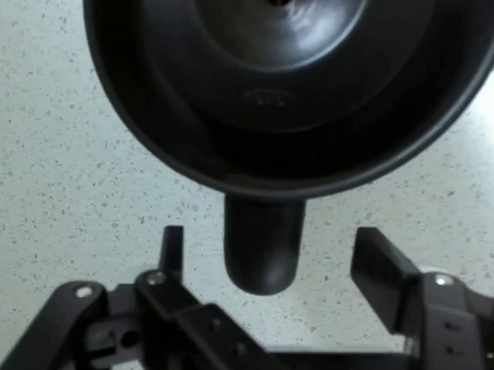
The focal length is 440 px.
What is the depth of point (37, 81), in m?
0.341
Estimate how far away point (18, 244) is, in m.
0.366
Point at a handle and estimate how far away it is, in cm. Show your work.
Location: (265, 250)
Edge pixels: (224, 244), (299, 248)
Apparent span = sqrt((299 - 224)^2 + (248 - 244)^2) = 75 px
Real span: about 2.8 cm
Depth = focal length * real span / apparent span = 440 * 2.8 / 75 = 16.4 cm
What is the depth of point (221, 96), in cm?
14.2
